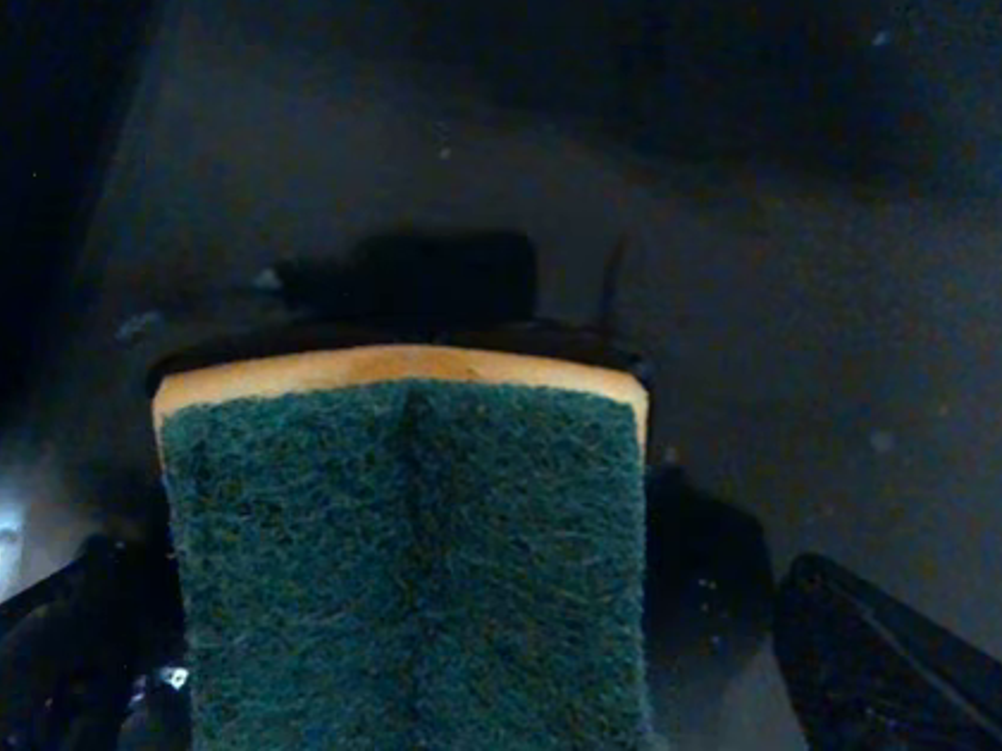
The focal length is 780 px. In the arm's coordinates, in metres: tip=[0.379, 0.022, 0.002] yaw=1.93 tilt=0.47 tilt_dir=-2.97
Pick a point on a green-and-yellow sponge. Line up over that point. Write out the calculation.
Green-and-yellow sponge: pixel (406, 549)
Going straight down, the gripper lands at: (454, 607)
Gap right in the image ~ -0.006 m
Gap up in the image ~ 0.010 m
Image right, in the arm's axes = (cos(yaw), sin(yaw)) = (cos(1.93), sin(1.93)) = (-0.352, 0.936)
Image up, in the arm's axes = (-sin(yaw), cos(yaw)) = (-0.936, -0.352)
Move = gap right * image right + gap up * image up = -0.006 * (-0.352, 0.936) + 0.010 * (-0.936, -0.352) = (-0.007, -0.009) m
New position = tip + move = (0.379, 0.022) + (-0.007, -0.009) = (0.372, 0.013) m
Distance to move = sqrt((-0.007)**2 + (-0.009)**2) = 0.011 m
Lined up before the move (within 0.02 m)? 0.011 < 0.02, so yes
